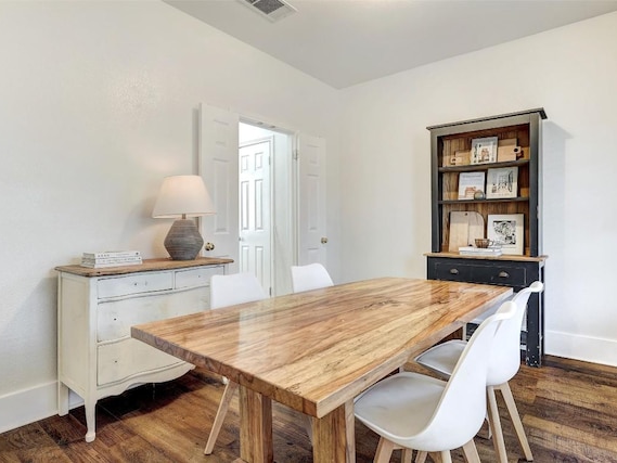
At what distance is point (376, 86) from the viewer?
4122mm

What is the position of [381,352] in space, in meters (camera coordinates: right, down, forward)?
(0.20, 0.33, 1.03)

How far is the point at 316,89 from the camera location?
4.12 meters

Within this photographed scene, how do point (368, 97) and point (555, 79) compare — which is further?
point (368, 97)

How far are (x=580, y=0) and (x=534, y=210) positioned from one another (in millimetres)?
1523

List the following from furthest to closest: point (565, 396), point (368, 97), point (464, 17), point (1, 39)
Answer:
point (368, 97)
point (464, 17)
point (565, 396)
point (1, 39)

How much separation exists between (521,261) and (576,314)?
73cm

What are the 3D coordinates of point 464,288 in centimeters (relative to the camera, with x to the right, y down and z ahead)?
(85, 31, 207)

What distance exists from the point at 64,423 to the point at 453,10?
12.1 ft

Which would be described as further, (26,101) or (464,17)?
(464,17)

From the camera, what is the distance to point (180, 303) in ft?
7.60

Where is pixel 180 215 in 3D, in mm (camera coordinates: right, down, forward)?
(-841, -107, 2453)

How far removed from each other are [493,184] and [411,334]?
8.42 ft

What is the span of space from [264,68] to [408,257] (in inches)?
91.9

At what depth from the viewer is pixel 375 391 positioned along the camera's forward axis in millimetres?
1344

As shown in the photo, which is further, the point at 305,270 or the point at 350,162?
the point at 350,162

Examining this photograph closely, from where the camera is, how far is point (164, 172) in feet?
8.88

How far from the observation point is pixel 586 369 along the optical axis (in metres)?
2.81

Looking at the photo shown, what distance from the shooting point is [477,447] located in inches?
69.5

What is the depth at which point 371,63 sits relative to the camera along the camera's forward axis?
12.2ft

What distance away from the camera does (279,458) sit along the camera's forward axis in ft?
5.66

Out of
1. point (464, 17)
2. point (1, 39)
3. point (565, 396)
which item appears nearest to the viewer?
point (1, 39)

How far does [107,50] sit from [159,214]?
1095 millimetres
